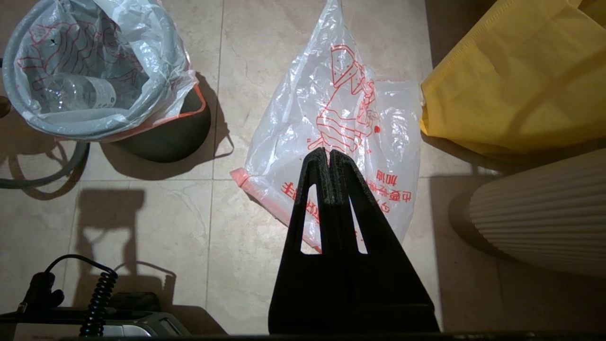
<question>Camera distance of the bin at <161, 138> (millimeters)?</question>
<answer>The depth of the bin at <161, 138> is 549 mm.</answer>
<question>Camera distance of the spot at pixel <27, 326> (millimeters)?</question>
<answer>The depth of the spot at pixel <27, 326> is 380 mm.</answer>
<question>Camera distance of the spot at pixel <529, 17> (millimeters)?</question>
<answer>The depth of the spot at pixel <529, 17> is 397 mm.</answer>
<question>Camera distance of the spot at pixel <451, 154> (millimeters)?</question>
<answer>The depth of the spot at pixel <451, 154> is 682 mm.</answer>
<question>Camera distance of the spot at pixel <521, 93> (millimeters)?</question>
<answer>The depth of the spot at pixel <521, 93> is 464 mm.</answer>
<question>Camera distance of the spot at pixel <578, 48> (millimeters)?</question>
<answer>The depth of the spot at pixel <578, 48> is 369 mm.</answer>
